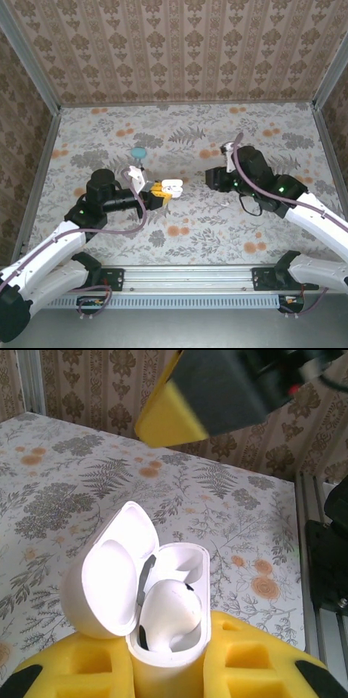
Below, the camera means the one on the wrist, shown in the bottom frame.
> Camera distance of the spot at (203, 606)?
3.2 inches
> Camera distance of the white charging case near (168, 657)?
2.6 inches
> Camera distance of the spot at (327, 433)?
25.8 inches
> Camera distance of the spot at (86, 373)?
28.9 inches
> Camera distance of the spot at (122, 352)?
26.8 inches
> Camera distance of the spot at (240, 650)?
2.8 inches
